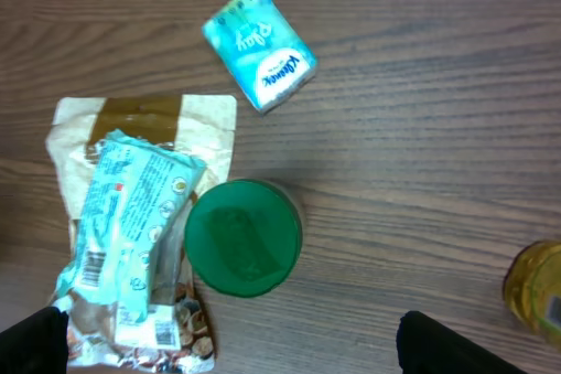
Of the bottle and the green-lidded jar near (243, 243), the object with the larger distance to the gripper's fingertips is the bottle.
In the image, the sideways direction toward the teal packet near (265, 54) for the gripper is right.
the on-screen vertical direction for getting the green-lidded jar to the teal packet is up
